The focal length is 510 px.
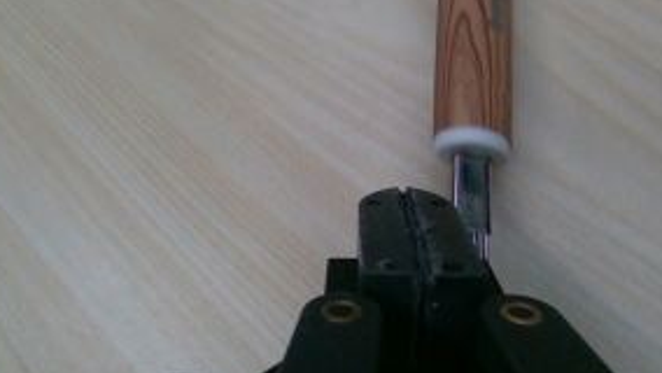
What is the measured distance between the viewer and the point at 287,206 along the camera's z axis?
0.15m

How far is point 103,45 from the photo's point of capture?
0.602 ft

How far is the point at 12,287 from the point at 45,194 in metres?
0.03

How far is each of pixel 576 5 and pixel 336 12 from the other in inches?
3.02

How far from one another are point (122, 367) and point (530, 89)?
14.2 cm

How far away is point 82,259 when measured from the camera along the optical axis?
15.6cm

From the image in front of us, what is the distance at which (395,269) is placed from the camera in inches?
3.07

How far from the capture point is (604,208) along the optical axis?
13.3cm

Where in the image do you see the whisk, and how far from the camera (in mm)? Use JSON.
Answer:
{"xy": [472, 26], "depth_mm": 135}

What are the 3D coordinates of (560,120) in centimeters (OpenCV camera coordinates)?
(6.7, -1.9, 14.4)

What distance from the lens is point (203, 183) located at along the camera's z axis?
158 mm

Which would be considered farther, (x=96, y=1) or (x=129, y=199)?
(x=96, y=1)

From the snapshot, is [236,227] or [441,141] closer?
[441,141]

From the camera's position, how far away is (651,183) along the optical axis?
13.3 cm

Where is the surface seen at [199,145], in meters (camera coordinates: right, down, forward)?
(-0.042, -0.013, 0.163)

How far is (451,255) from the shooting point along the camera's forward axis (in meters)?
0.08

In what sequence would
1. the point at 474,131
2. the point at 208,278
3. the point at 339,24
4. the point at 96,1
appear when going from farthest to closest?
the point at 96,1 > the point at 339,24 > the point at 208,278 > the point at 474,131

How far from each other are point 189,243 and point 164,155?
0.03m
